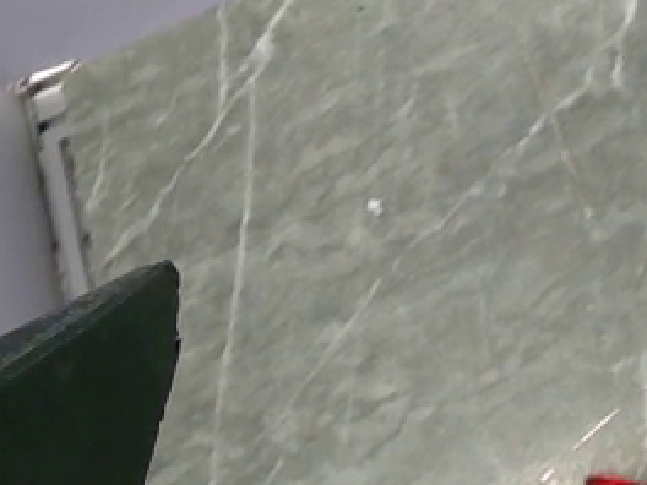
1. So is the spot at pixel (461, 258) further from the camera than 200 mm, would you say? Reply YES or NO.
YES
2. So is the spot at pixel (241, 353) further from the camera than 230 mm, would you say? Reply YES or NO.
YES
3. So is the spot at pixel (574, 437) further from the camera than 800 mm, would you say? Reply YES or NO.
NO
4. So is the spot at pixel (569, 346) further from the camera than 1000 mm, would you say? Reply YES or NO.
NO
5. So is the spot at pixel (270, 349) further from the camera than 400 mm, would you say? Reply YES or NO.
YES
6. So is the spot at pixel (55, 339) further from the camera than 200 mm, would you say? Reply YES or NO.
NO
